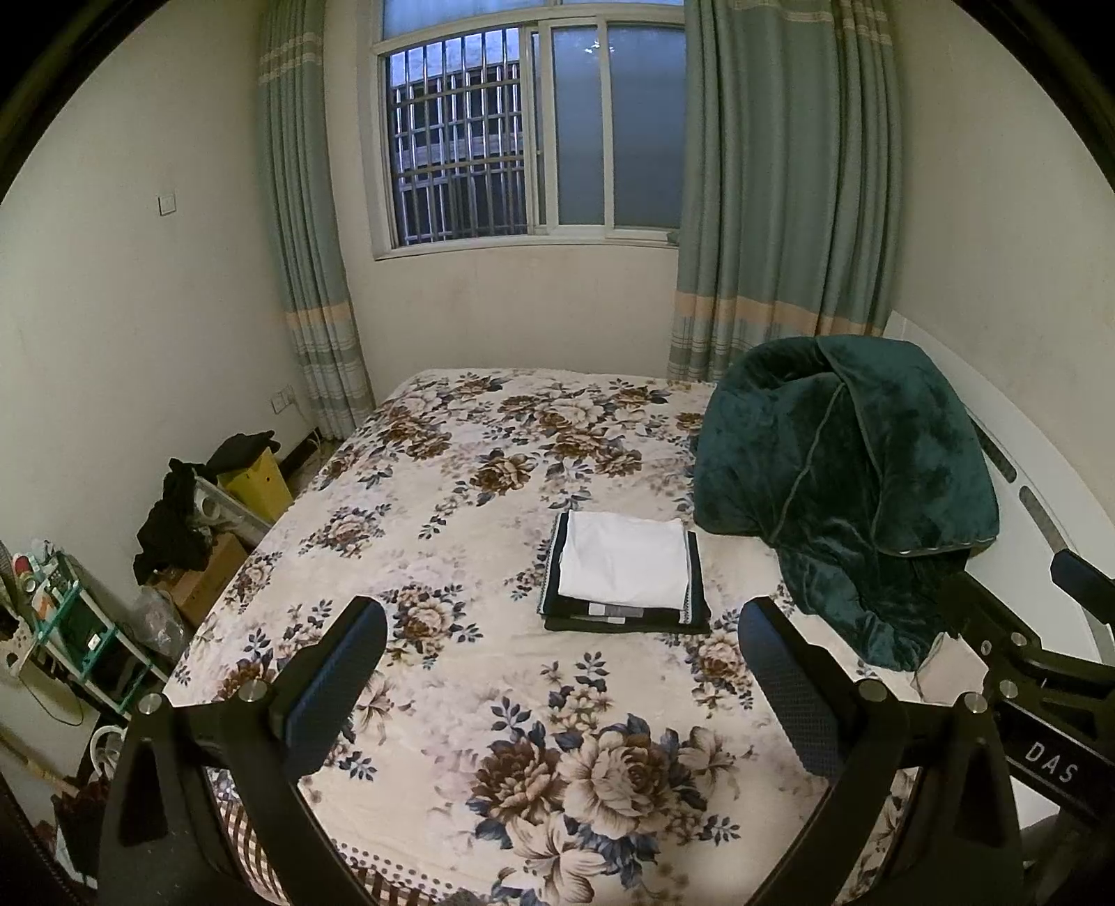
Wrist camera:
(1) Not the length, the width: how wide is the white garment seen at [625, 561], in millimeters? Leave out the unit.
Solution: 230
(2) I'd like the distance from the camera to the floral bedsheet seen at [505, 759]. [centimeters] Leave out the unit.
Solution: 55.6
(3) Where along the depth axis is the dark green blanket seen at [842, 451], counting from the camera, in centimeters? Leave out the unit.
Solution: 83.4
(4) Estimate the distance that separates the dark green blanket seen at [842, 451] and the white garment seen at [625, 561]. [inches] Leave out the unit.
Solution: 22.9
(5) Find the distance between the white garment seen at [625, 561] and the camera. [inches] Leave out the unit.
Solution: 29.1
